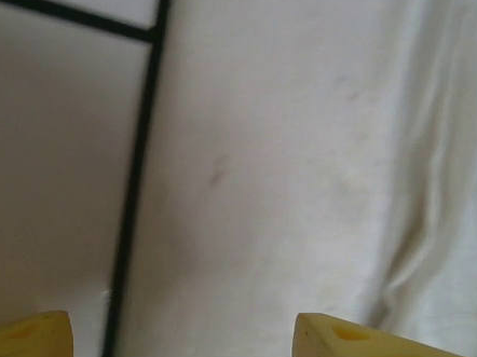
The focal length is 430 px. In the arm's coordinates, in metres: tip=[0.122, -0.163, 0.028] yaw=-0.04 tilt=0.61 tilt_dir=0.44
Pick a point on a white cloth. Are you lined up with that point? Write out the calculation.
White cloth: pixel (335, 169)
Where the gripper would land if lowered vertically: (143, 298)
Gap right in the picture ~ 0.067 m
Gap up in the picture ~ 0.028 m
Picture right, in the arm's axes = (cos(yaw), sin(yaw)) = (cos(-0.04), sin(-0.04)) = (0.999, -0.040)
Picture up, in the arm's axes = (-sin(yaw), cos(yaw)) = (0.040, 0.999)
Move = gap right * picture right + gap up * picture up = 0.067 * (0.999, -0.040) + 0.028 * (0.040, 0.999) = (0.068, 0.025) m
Goal = tip + move = (0.122, -0.163) + (0.068, 0.025) = (0.190, -0.138) m
Distance to move = sqrt(0.068**2 + 0.025**2) = 0.072 m
Lined up (within 0.02 m)? 0.072 >= 0.02, so no
